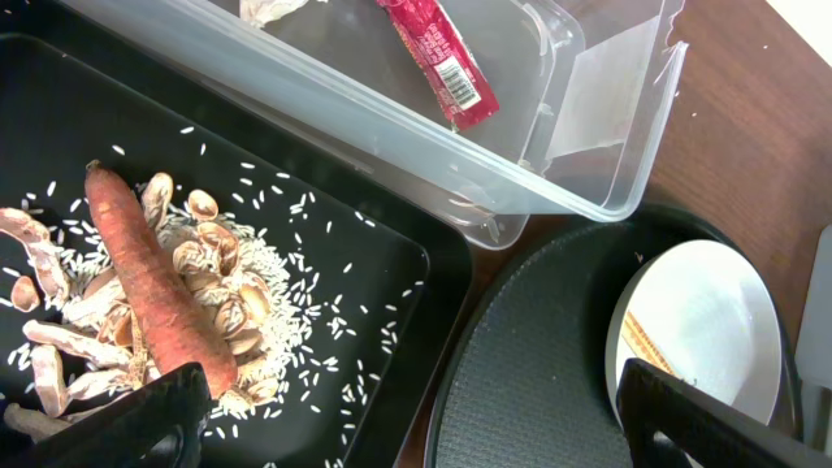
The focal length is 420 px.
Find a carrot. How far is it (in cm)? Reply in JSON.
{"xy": [156, 281], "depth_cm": 19.4}
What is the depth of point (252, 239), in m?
0.231
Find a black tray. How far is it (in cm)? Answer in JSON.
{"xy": [390, 247], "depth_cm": 26.3}
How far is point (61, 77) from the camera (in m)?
0.206
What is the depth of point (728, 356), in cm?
36.9
